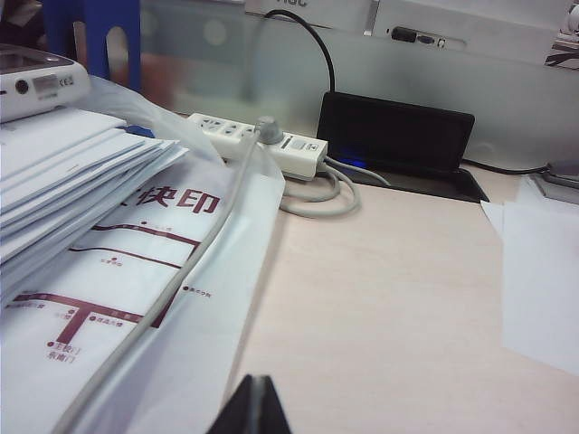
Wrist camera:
Along the camera's viewing axis, point (556, 390) is 306 mm out.
Looking through the camera, point (485, 395) is about 293 mm away.
Point (377, 125) sits 624 mm from the camera.
The estimated depth of the power strip located at (262, 142) from the camera is 524 mm.
The black box located at (393, 136) sits 631 mm from the camera.
The camera sees point (546, 314) at a depth of 380 mm.
